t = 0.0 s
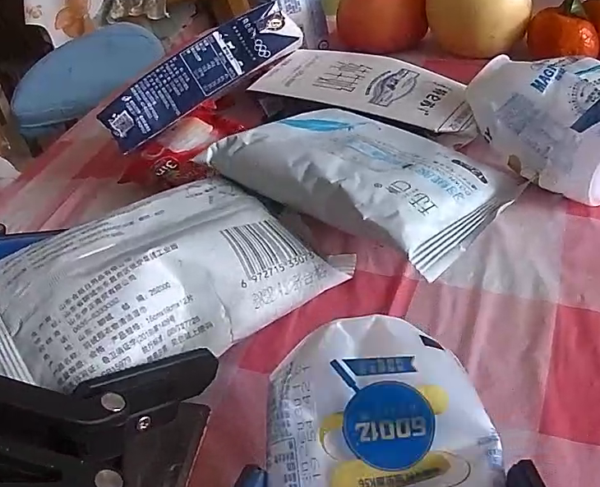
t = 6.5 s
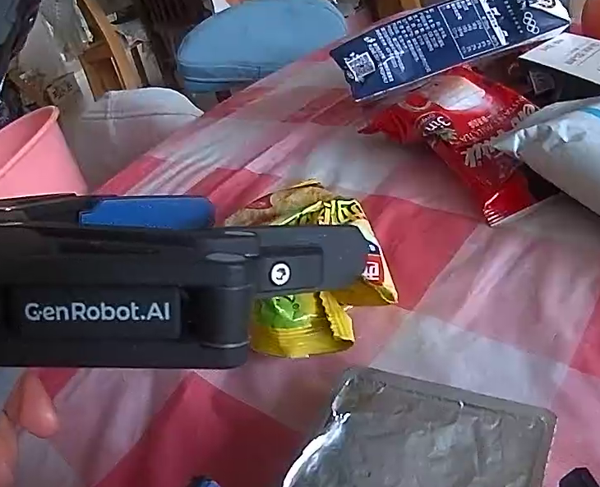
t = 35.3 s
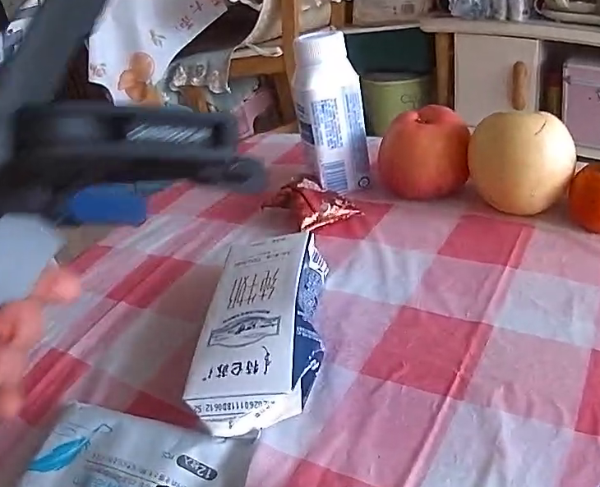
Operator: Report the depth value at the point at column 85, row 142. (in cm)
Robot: Maybe 16.2 cm.
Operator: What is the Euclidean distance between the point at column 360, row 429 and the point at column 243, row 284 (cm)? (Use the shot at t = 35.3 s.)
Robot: Roughly 10.8 cm in a straight line.
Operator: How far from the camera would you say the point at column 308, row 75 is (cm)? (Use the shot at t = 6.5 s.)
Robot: About 40.4 cm from the camera.
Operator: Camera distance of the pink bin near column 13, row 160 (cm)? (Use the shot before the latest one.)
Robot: Estimated at 30.4 cm.
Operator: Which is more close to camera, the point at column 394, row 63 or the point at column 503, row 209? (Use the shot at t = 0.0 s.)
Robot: Closer: the point at column 503, row 209
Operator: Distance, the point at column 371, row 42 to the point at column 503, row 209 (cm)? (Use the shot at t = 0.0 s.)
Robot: It comes to 22.2 cm.
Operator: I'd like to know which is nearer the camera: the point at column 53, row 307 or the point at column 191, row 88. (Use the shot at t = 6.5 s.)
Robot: It's the point at column 53, row 307.
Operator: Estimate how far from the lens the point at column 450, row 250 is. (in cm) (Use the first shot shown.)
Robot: Close to 20.0 cm.
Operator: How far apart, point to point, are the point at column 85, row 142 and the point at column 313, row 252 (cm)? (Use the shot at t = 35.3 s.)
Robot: I get 17.7 cm.
